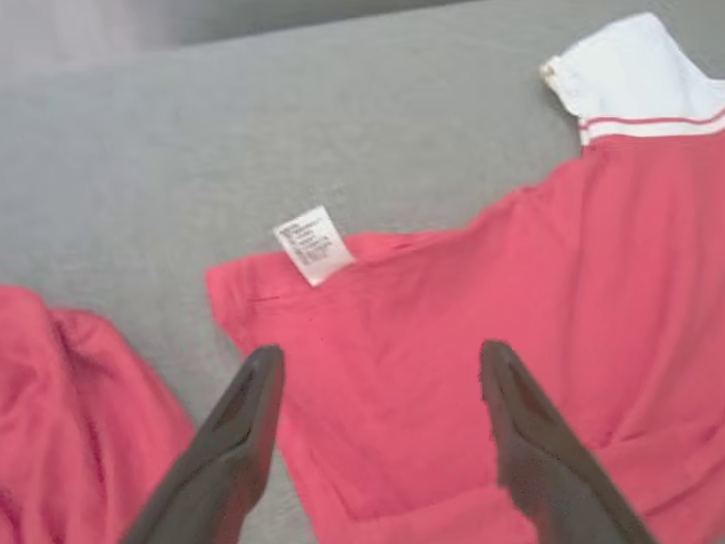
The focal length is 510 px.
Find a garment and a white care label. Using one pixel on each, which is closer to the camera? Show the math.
Garment: at (718, 329), depth ≈ 27.6 cm
White care label: at (307, 236), depth ≈ 23.3 cm
Depths: 23.3 < 27.6
Closer to the camera: white care label
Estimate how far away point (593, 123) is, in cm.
30.8
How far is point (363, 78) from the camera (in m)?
0.323
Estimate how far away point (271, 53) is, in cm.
32.6
